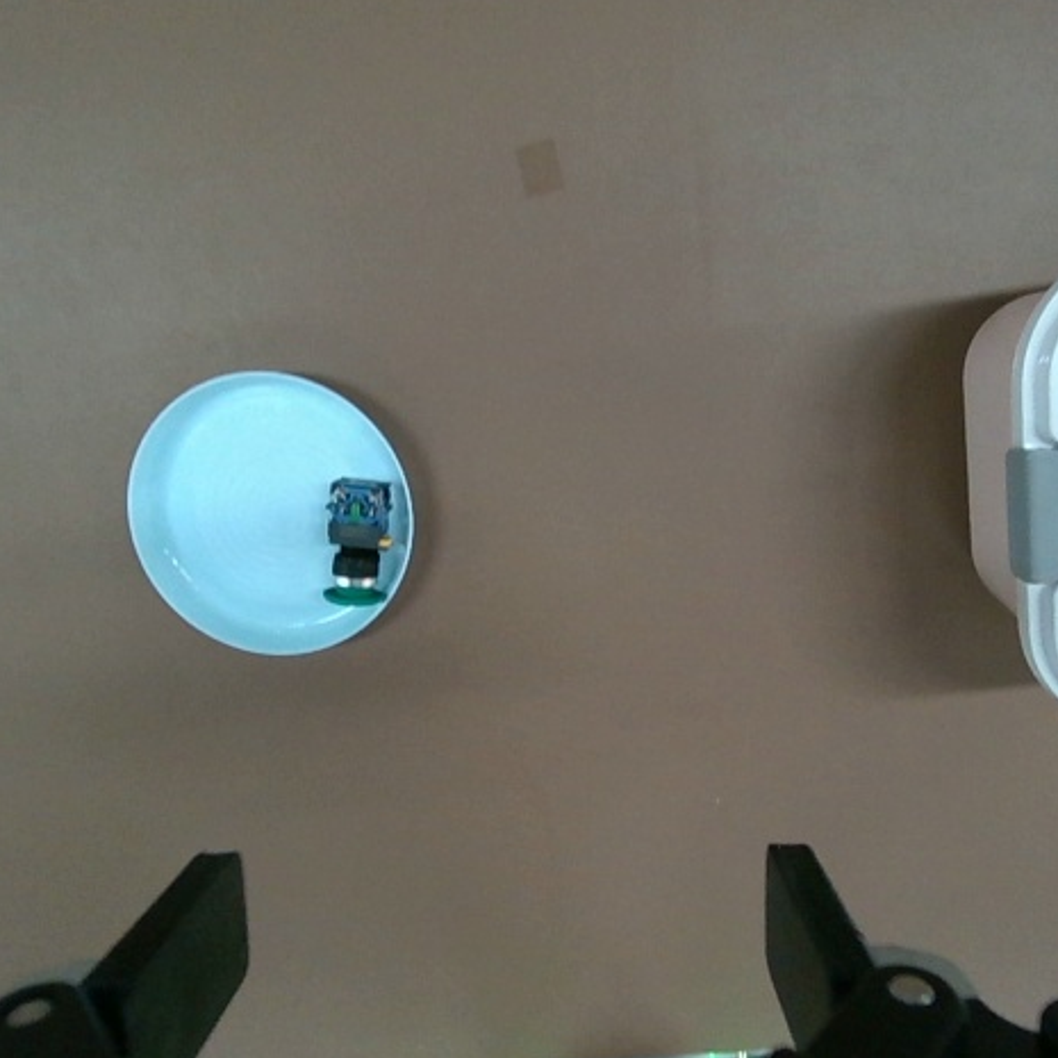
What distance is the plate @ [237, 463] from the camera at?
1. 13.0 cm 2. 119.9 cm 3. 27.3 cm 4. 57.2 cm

4

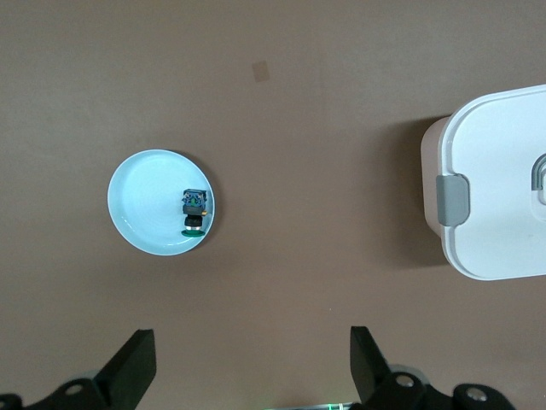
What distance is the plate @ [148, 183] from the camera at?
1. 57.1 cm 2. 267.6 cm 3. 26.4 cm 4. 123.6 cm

1

